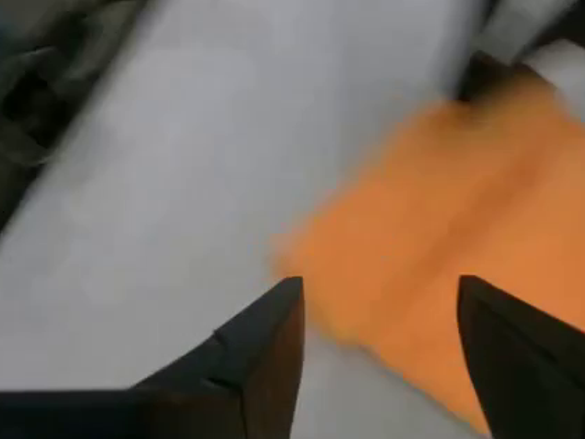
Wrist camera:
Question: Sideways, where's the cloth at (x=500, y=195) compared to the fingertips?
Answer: 7 centimetres right.

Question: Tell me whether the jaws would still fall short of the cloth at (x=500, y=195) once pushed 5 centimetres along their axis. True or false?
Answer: True.

